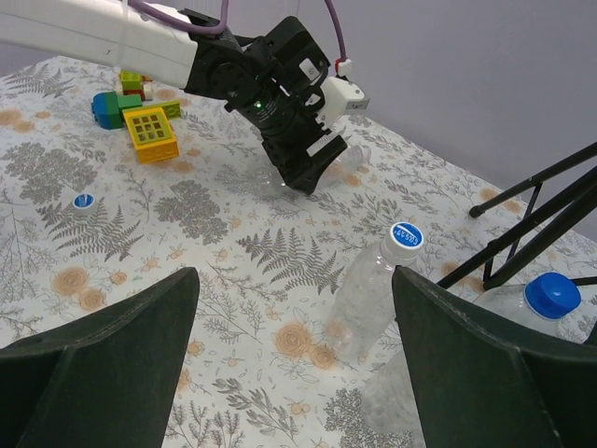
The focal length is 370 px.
Would a 0.017 meters slot accommodate the cap at (552, 294) widthwise?
no
Confirm or deny: the blue label at (407, 233) is wider than 0.012 meters.
yes
Which one is farther, camera-wise: the blue label at (407, 233) or the black tripod?
the black tripod
Calculate the distance from the bottle at (361, 315) to the cap at (552, 294).
0.161 meters
